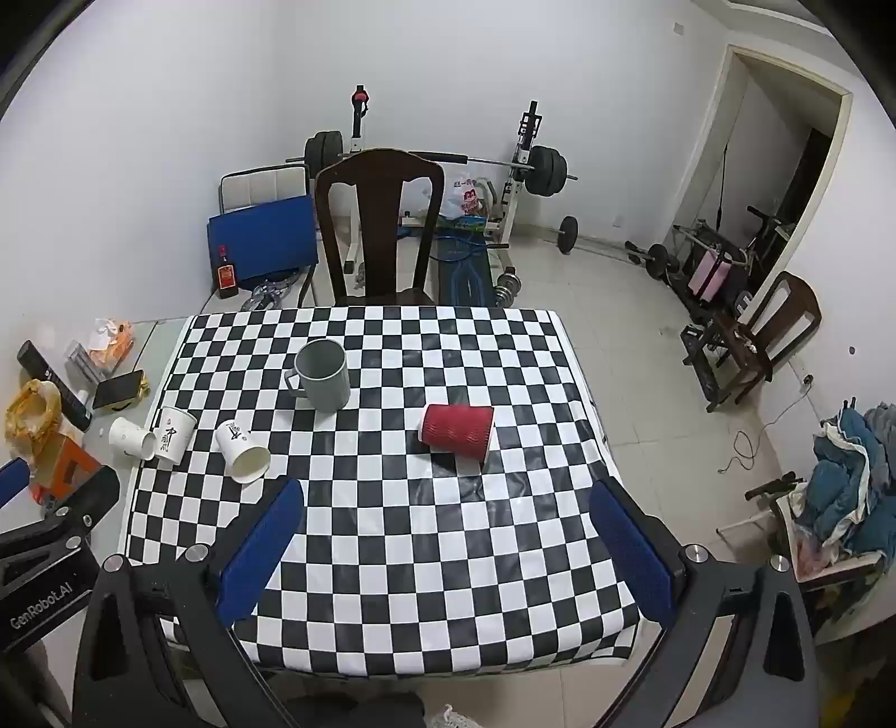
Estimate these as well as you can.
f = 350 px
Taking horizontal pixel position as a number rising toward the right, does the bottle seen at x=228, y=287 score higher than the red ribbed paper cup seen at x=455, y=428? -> No
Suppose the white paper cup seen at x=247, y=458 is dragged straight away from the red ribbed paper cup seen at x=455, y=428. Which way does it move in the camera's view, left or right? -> Left
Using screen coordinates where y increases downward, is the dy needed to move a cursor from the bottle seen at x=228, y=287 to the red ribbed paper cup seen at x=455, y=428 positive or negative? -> Positive
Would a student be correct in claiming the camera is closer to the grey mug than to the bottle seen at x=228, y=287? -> Yes
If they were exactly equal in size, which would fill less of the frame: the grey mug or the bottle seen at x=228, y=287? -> The bottle
